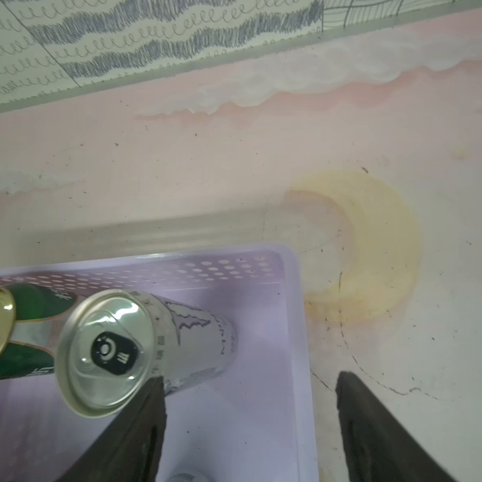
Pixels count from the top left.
**Question:** Would the bright green can located at (13, 318) be too far away for the gripper fingertips to reach if they can move at most 10 cm in a straight line? Format: JSON
**Answer:** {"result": true}

**Question:** Is the silver-white can located at (133, 337) to the right or left of the gripper in the image? Format: JSON
**Answer:** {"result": "left"}

**Question:** Tell me whether the lilac basket located at (240, 422) is left or right of the silver-white can located at (133, 337) in the image. Format: JSON
**Answer:** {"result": "right"}

**Question:** The lilac basket located at (240, 422) stays put while the silver-white can located at (133, 337) is moved to it. Is that move closer to the camera or farther from the camera? Format: JSON
**Answer:** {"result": "farther"}

**Question:** In the image, should the silver-white can located at (133, 337) move up or down to reach the lilac basket located at (240, 422)? Format: JSON
**Answer:** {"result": "down"}

